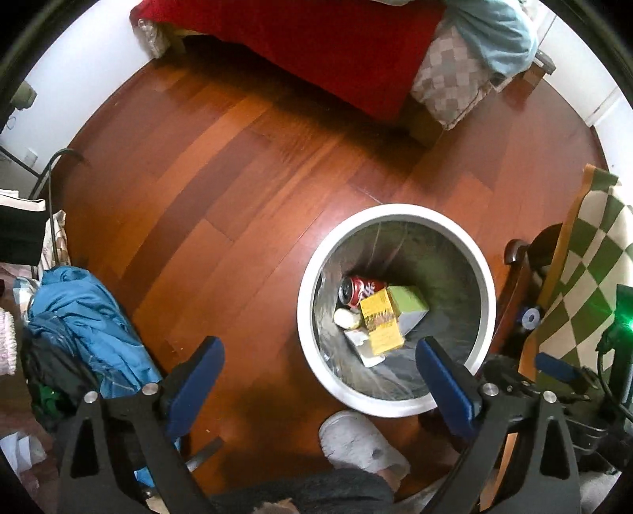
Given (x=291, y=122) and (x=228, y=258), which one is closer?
(x=228, y=258)

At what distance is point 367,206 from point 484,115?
71.9cm

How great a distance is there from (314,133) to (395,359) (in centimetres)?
60.3

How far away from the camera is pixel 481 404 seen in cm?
6.0

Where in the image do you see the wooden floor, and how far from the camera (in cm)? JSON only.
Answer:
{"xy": [222, 190], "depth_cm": 57.7}

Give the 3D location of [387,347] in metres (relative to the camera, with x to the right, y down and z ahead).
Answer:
(0.109, 0.125, 0.360)

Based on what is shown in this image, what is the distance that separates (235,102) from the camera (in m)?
0.649

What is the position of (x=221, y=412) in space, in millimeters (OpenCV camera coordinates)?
(-229, 337, 464)

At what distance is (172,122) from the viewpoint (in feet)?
2.105

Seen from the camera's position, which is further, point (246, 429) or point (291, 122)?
point (291, 122)

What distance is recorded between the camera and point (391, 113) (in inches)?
19.31

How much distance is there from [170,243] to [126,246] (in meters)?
0.180

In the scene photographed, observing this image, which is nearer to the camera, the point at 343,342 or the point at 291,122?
the point at 343,342

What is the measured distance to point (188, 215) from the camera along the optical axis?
56.3 centimetres

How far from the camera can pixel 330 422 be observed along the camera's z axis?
0.433 metres

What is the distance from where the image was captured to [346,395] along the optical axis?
9.15 inches

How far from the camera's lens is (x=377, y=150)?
59.8cm

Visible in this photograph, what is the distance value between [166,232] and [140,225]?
114 millimetres
